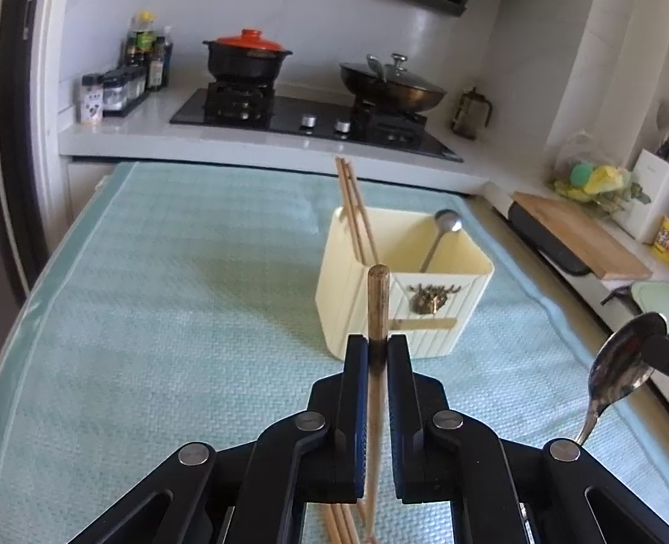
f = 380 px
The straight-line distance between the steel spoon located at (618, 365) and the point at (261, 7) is 129.3 cm.
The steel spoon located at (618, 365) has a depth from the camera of 15.8 cm.
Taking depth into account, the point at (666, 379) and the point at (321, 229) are 61.1 cm apart.
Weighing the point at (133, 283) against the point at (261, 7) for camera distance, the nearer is the point at (133, 283).
